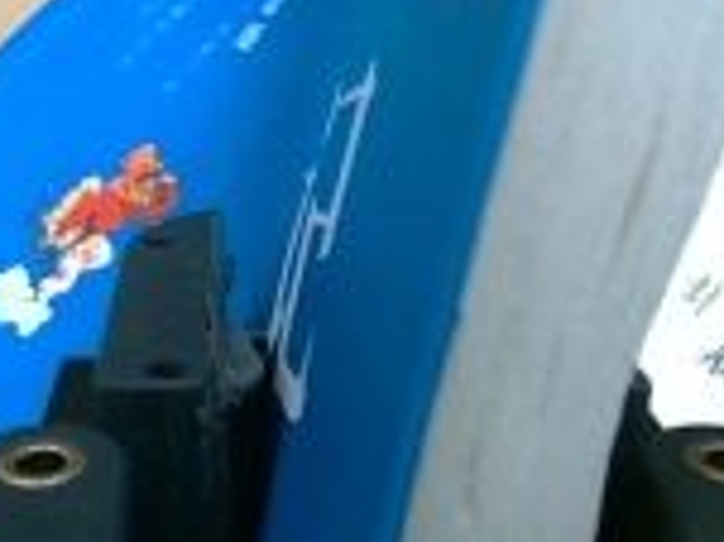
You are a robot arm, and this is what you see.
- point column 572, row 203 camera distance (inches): 3
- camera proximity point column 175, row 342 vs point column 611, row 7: point column 611, row 7
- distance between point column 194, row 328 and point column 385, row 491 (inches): 1
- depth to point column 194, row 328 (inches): 4
